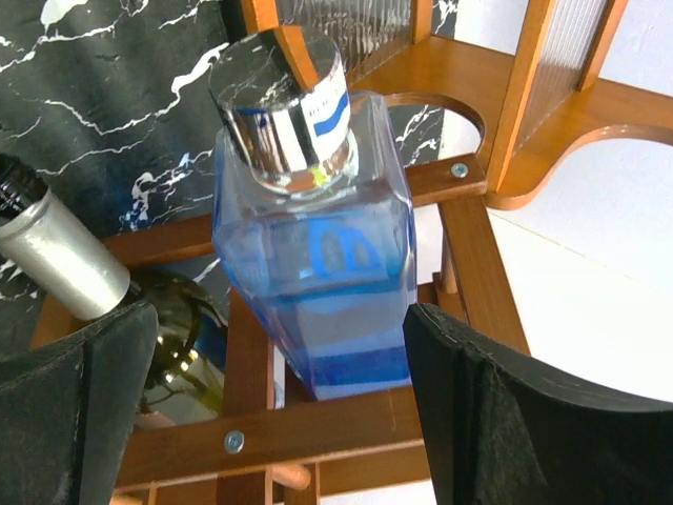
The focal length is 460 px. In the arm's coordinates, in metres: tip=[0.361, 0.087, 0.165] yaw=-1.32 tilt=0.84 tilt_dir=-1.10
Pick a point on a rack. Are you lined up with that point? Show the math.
Rack: at (473, 253)
Going straight down, the gripper lands at: (266, 301)
Gap right in the image ≈ 0.094 m
Gap up in the image ≈ -0.019 m, ignoring height (the point only appears above the landing spot because of the viewpoint)
Image right, in the arm's axes = (cos(yaw), sin(yaw)) = (cos(-1.32), sin(-1.32)) = (0.248, -0.969)
Image up, in the arm's axes = (-sin(yaw), cos(yaw)) = (0.969, 0.248)
Move = gap right × image right + gap up × image up = 0.094 × (0.248, -0.969) + (-0.019) × (0.969, 0.248) = (0.005, -0.096) m
Goal = tip + move = (0.361, 0.087) + (0.005, -0.096) = (0.366, -0.009) m
Distance to move = √(0.005² + (-0.096)²) = 0.096 m
Lined up (within 0.02 m)? 0.096 ≥ 0.02, so no
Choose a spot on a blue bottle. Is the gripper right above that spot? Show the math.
Blue bottle: at (321, 285)
Going straight down, the gripper lands at: (266, 301)
Gap right in the image ≈ 0.012 m
Gap up in the image ≈ 0.007 m
Image right, in the arm's axes = (cos(yaw), sin(yaw)) = (cos(-1.32), sin(-1.32)) = (0.248, -0.969)
Image up, in the arm's axes = (-sin(yaw), cos(yaw)) = (0.969, 0.248)
Move = gap right × image right + gap up × image up = 0.012 × (0.248, -0.969) + 0.007 × (0.969, 0.248) = (0.010, -0.010) m
Goal = tip + move = (0.361, 0.087) + (0.010, -0.010) = (0.371, 0.077) m
Distance to move = √(0.010² + (-0.010)²) = 0.014 m
Lined up (within 0.02 m)? 0.014 < 0.02, so yes
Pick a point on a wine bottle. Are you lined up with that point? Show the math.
Wine bottle: at (74, 262)
Going straight down, the gripper lands at: (266, 301)
Gap right in the image ≈ -0.035 m
Gap up in the image ≈ 0.002 m
Image right, in the arm's axes = (cos(yaw), sin(yaw)) = (cos(-1.32), sin(-1.32)) = (0.248, -0.969)
Image up, in the arm's axes = (-sin(yaw), cos(yaw)) = (0.969, 0.248)
Move = gap right × image right + gap up × image up = -0.035 × (0.248, -0.969) + 0.002 × (0.969, 0.248) = (-0.007, 0.034) m
Goal = tip + move = (0.361, 0.087) + (-0.007, 0.034) = (0.354, 0.121) m
Distance to move = √((-0.007)² + 0.034²) = 0.035 m
Lined up (within 0.02 m)? 0.035 ≥ 0.02, so no
